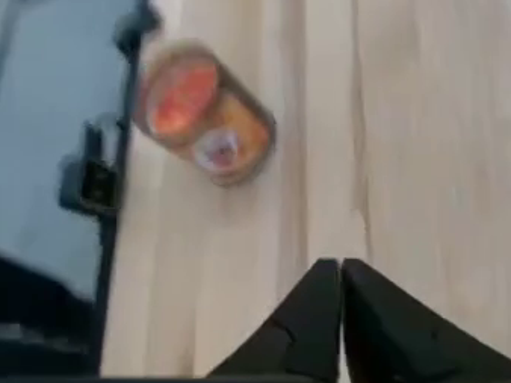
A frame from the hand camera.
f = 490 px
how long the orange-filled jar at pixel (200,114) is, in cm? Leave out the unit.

11.4

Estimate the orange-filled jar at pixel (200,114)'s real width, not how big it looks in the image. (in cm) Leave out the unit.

6.8

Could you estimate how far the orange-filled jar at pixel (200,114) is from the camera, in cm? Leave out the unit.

33.2

